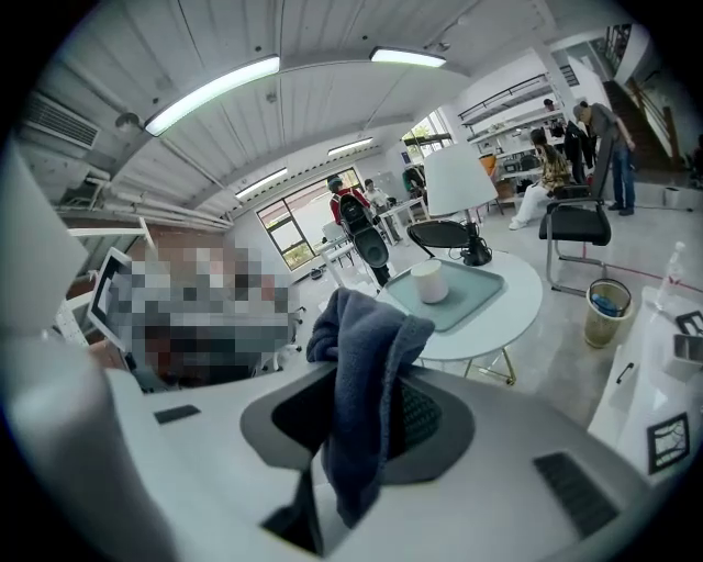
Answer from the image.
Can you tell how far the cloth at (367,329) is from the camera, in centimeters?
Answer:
The cloth at (367,329) sits about 8.9 centimeters away.
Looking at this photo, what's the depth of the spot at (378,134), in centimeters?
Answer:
It's 336.2 centimeters away.
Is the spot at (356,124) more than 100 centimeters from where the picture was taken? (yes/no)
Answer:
Yes
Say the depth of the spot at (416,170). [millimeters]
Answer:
About 4231 millimeters from the camera.
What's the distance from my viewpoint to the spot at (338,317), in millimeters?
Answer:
It's roughly 107 millimeters from the lens.
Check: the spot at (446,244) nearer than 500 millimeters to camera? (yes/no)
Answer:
No
